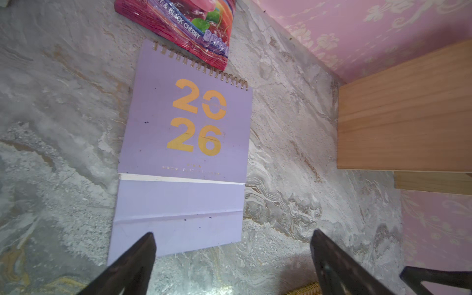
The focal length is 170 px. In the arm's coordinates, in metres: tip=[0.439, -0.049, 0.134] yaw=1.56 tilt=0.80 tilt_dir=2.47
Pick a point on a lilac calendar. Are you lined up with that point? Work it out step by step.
Lilac calendar: at (184, 127)
Spot straight below the gripper: (180, 203)
Gap right in the picture: about -0.002 m
Gap up in the picture: about 0.082 m
Picture right, in the arm's axes = (cos(yaw), sin(yaw)) = (cos(1.56), sin(1.56)) = (0.011, 1.000)
Picture up, in the arm's axes = (-sin(yaw), cos(yaw)) = (-1.000, 0.011)
Move = gap right * picture right + gap up * picture up = -0.002 * (0.011, 1.000) + 0.082 * (-1.000, 0.011) = (-0.082, -0.001) m
New position = tip + move = (0.439, -0.049) + (-0.082, -0.001) = (0.357, -0.050) m
Length of the move = sqrt((-0.082)^2 + (-0.001)^2) = 0.082 m
Lined up (within 0.02 m)? 0.082 >= 0.02, so no
